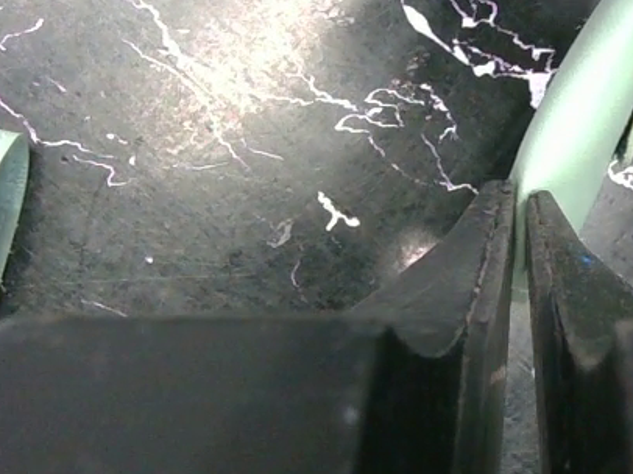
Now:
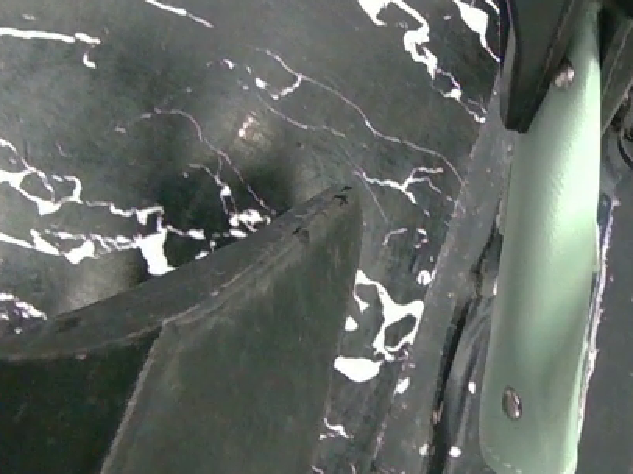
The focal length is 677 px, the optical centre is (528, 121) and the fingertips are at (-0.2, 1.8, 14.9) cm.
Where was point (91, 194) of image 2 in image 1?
[502, 21]
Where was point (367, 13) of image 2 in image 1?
out of view
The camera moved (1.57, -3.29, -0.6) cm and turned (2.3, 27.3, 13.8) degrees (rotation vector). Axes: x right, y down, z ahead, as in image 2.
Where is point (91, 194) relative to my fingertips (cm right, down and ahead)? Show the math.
Same point in image 1: (502, 21)
Lens distortion: small
With the camera's turn undone = (502, 21) rotated by (-2.3, -27.3, -13.8) degrees = (124, 89)
Disparity in y = 89 - 194 = -105 px
Pixels from centre = 89 - 121 = -32 px
Depth = (focal length * move down - pixels from centre * move ahead) / disparity = (677 * (-3.29) - (-32) * (-0.6)) / (-105) = (-2227.33 - 19.2) / (-105) = -2246.53 / (-105) = 21.4 cm
Right of the camera ≈ -14.0 cm
Down from the camera ≈ 2.3 cm
From the fingertips = (right, down, depth) - fingertips = (-14.0, 2.3, 21.4) - (-0.2, 1.8, 14.9) = (-13.8, 0.5, 6.5) cm
Would the fingertips close on that exact spot? no
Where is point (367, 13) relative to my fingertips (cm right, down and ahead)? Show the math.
Same point in image 1: out of view, so can't triangulate
Depth by eye ≈ 30.5 cm
Right of the camera = (x - centre x) * depth / focal length = (367 - 528) * 30.5 / 677 = -7.3 cm
Down from the camera = (y - centre y) * depth / focal length = (13 - 121) * 30.5 / 677 = -4.9 cm
From the fingertips = (right, down, depth) - fingertips = (-7.3, -4.9, 30.5) - (-0.2, 1.8, 14.9) = (-7.1, -6.7, 15.6) cm
Would the fingertips close on that exact spot? no
